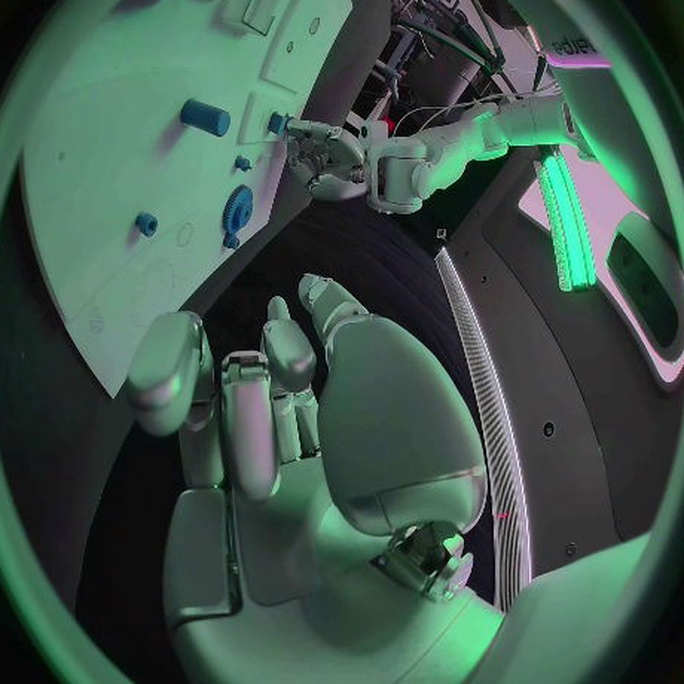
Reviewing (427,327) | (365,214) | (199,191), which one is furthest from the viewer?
(365,214)

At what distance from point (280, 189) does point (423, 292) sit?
5.985ft

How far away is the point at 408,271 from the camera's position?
6.435 feet

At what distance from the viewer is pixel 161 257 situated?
142 millimetres

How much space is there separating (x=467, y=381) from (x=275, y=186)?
1937mm

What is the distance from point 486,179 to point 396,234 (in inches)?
73.47

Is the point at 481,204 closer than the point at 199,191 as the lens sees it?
No

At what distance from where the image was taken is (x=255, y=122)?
0.17 meters

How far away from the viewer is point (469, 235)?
237.6 centimetres

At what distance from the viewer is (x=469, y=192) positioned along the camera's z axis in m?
2.39

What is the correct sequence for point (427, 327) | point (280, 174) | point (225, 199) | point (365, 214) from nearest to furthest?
point (225, 199) < point (280, 174) < point (427, 327) < point (365, 214)

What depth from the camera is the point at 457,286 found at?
7.637 ft

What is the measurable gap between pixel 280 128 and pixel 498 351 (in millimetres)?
2060

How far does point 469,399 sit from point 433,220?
222.2 centimetres

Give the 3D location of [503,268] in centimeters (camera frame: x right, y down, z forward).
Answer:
(178.7, -63.8, 173.3)

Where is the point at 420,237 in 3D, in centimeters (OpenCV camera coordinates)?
(121.0, -128.4, 277.7)

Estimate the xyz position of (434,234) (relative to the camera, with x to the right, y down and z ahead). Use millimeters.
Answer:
(1466, -1342, 2762)

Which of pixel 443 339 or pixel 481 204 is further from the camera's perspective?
pixel 481 204

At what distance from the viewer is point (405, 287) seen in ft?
5.61

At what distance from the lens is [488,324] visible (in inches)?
67.95

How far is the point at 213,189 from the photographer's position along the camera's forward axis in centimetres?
17.3

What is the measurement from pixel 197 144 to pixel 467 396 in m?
1.90

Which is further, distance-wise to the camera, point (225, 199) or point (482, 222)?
point (482, 222)
